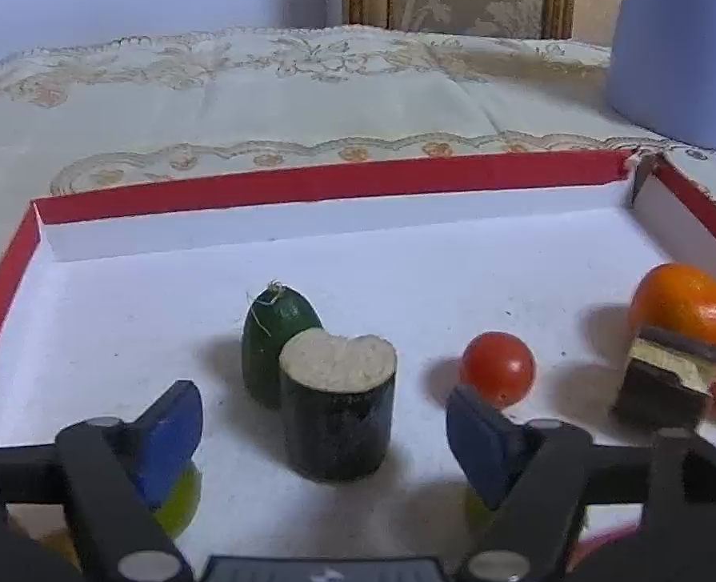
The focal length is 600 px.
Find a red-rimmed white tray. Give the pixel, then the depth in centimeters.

[342, 174], 26.5 centimetres

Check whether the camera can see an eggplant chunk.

yes

